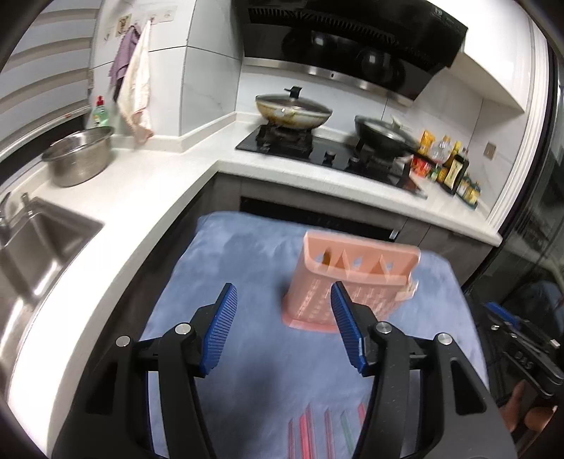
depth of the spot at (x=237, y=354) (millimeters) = 271
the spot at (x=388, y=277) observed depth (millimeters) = 239
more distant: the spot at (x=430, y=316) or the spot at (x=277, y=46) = spot at (x=277, y=46)
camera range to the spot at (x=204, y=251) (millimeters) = 404
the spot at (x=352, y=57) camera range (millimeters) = 710
